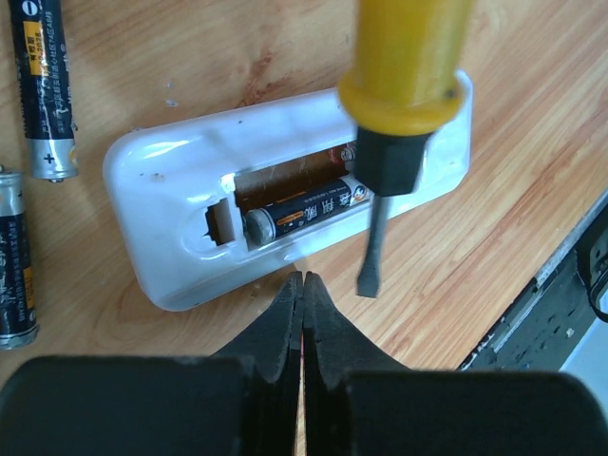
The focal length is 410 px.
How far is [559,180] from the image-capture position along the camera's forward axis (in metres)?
0.251

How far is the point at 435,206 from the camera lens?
188 mm

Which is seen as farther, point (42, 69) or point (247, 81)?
point (247, 81)

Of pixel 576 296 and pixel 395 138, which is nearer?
pixel 395 138

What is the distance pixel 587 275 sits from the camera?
0.300 meters

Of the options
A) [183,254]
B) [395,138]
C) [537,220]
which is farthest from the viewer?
[537,220]

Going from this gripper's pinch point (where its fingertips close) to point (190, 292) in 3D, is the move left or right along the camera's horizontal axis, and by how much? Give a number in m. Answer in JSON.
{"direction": "left", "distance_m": 0.030}

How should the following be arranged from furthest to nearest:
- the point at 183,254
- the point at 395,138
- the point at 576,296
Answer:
the point at 576,296 > the point at 183,254 > the point at 395,138

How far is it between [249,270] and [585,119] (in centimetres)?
24.2

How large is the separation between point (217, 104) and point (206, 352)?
81 millimetres

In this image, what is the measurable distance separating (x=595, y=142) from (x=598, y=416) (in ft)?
0.967

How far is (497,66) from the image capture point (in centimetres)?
18.6

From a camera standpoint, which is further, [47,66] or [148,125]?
[148,125]

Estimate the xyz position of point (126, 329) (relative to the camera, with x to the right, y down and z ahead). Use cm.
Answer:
(-5.3, 3.0, 12.1)

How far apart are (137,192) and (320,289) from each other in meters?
0.059

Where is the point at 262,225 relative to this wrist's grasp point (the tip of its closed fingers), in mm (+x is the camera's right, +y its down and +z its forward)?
(-11, -19, -34)

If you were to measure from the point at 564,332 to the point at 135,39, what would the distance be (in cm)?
34.3

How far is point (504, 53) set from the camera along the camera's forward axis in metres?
0.186

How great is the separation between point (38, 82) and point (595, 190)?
329 millimetres

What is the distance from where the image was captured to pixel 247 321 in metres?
0.146

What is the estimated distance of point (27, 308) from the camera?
0.318ft

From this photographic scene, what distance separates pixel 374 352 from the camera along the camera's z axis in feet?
0.266

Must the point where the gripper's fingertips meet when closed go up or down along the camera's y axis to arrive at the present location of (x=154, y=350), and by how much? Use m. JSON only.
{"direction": "down", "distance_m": 0.020}

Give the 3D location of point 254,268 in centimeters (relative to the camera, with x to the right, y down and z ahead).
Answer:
(-1.5, 1.2, 12.1)

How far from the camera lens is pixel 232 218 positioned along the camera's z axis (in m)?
0.110

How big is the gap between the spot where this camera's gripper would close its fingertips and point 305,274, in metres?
0.006

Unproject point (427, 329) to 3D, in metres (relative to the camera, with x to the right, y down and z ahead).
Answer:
(0.065, 0.053, 0.213)
